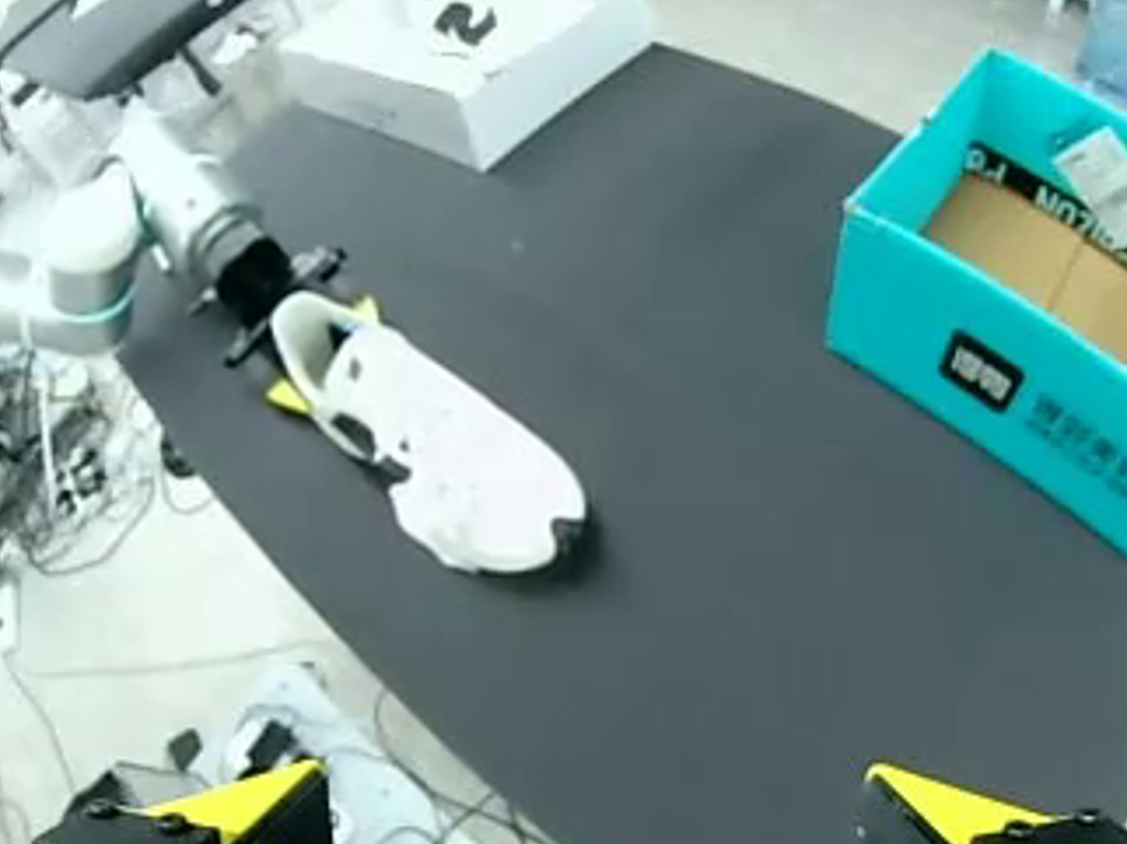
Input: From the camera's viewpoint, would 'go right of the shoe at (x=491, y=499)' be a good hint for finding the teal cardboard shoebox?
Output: yes
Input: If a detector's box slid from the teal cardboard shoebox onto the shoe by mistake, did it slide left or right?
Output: left
